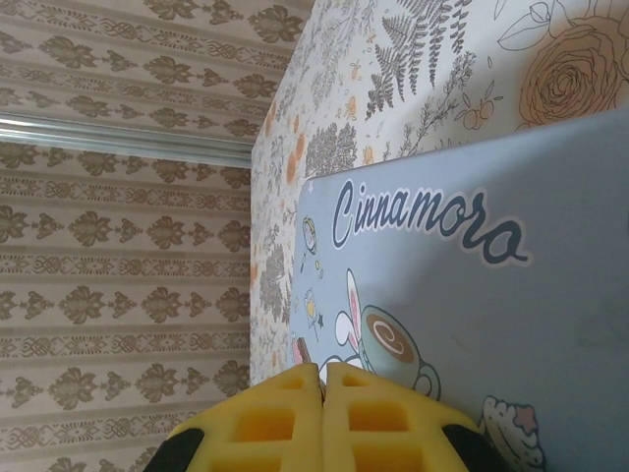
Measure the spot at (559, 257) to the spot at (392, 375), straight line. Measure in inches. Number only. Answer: 2.2
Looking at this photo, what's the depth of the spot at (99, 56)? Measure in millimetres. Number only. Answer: 556
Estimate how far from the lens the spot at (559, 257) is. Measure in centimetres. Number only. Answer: 6.2
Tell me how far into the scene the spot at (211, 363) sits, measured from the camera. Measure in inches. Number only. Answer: 29.0
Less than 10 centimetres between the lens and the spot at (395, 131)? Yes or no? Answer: No.
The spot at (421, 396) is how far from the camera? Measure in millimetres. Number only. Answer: 73
